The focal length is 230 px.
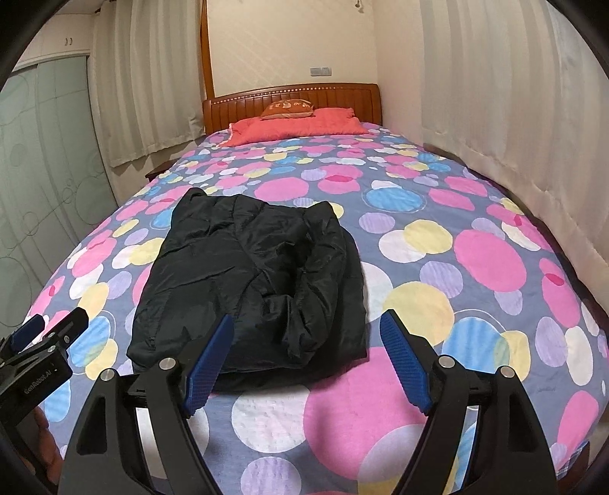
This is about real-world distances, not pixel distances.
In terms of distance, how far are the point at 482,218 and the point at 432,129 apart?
0.661 metres

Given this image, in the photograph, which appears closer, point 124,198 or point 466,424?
point 466,424

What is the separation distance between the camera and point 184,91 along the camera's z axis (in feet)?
4.614

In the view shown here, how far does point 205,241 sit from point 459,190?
2.298 ft

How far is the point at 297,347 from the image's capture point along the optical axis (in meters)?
0.178

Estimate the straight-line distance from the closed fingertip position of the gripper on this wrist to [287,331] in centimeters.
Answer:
6.3

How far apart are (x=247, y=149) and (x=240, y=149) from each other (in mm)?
66

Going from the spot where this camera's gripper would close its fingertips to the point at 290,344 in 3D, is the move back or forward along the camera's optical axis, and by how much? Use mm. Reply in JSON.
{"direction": "forward", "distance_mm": 50}

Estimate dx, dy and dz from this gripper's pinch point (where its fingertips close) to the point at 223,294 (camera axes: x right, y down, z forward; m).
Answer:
(-0.074, -0.003, 0.061)

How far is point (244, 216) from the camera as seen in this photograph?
0.299 meters

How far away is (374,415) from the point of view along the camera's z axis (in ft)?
0.624

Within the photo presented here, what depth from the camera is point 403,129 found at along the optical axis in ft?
4.273

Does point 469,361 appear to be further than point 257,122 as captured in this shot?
No

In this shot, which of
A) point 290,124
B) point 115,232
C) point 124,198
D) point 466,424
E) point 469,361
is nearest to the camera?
point 466,424

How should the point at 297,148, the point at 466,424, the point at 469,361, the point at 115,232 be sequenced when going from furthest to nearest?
the point at 297,148 → the point at 115,232 → the point at 469,361 → the point at 466,424

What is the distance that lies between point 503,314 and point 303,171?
70.6cm

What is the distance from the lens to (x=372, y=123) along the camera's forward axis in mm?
1564

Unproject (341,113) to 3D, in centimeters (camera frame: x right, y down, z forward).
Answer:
(23.7, -102.2, 145.0)

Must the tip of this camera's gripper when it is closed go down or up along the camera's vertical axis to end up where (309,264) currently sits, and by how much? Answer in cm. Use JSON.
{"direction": "up", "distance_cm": 2.6}

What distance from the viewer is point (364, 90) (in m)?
1.546

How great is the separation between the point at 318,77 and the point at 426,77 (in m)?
1.142

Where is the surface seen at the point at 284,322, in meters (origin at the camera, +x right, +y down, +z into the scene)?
(-0.020, 0.055, 0.186)

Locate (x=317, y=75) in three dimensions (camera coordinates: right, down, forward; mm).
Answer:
(74, -1501, 1519)

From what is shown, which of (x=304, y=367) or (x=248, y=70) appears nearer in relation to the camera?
(x=304, y=367)

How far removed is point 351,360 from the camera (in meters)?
0.233

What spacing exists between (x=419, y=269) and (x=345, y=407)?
0.818ft

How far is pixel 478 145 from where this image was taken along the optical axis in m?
0.603
